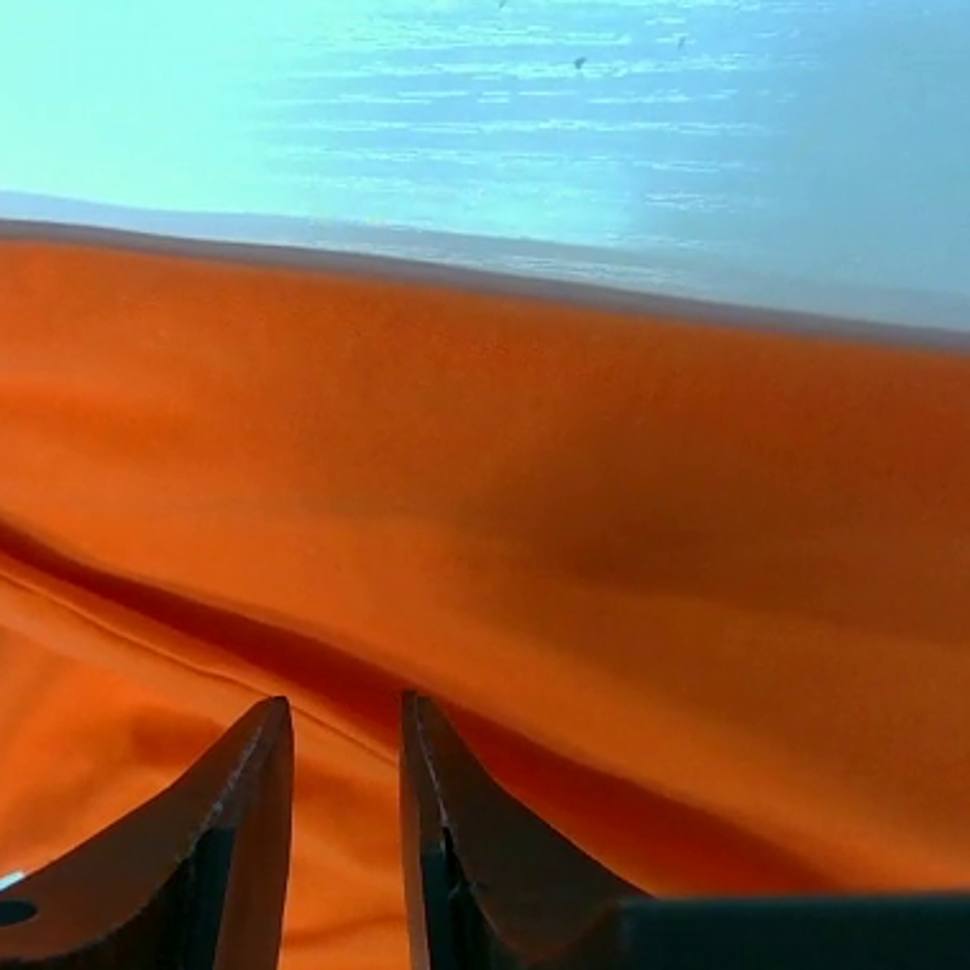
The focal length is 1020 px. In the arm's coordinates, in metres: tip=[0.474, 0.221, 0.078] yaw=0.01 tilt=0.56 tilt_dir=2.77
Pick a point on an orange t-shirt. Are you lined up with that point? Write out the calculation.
Orange t-shirt: pixel (584, 497)
Spot straight below the gripper: (463, 570)
Offset right in the image ≈ 0.019 m
Offset up in the image ≈ 0.020 m
Image right, in the arm's axes = (cos(yaw), sin(yaw)) = (cos(0.01), sin(0.01)) = (1.000, 0.010)
Image up, in the arm's axes = (-sin(yaw), cos(yaw)) = (-0.010, 1.000)
Move = offset right * image right + offset up * image up = 0.019 * (1.000, 0.010) + 0.020 * (-0.010, 1.000) = (0.019, 0.020) m
Goal = tip + move = (0.474, 0.221) + (0.019, 0.020) = (0.493, 0.241) m
Distance to move = sqrt(0.019^2 + 0.020^2) = 0.028 m
Lined up (within 0.02 m)? 0.028 >= 0.02, so no
